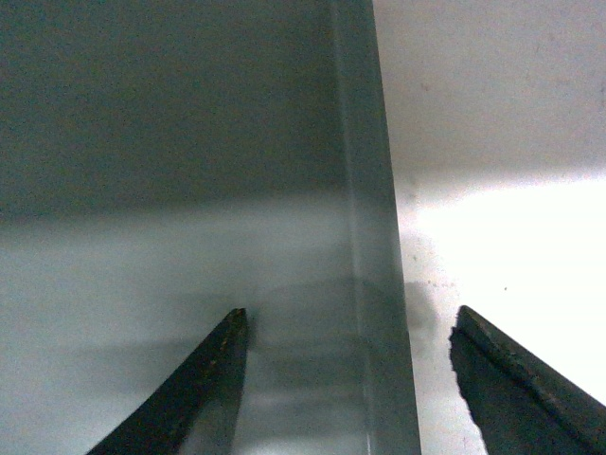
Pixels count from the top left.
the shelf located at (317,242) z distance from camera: 11 cm.
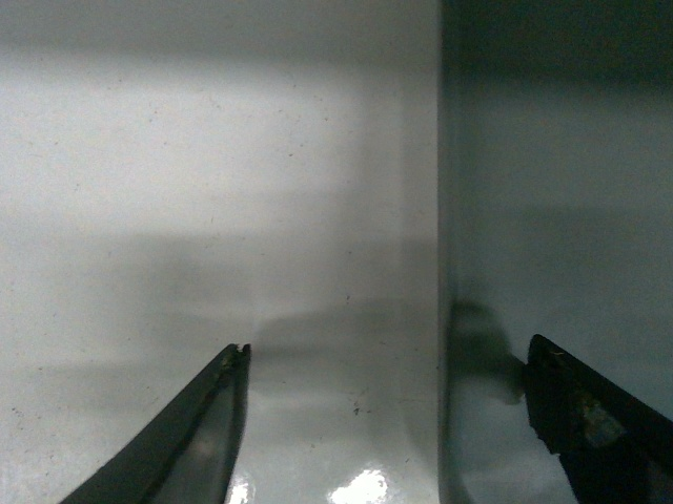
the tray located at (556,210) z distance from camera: 11 cm.
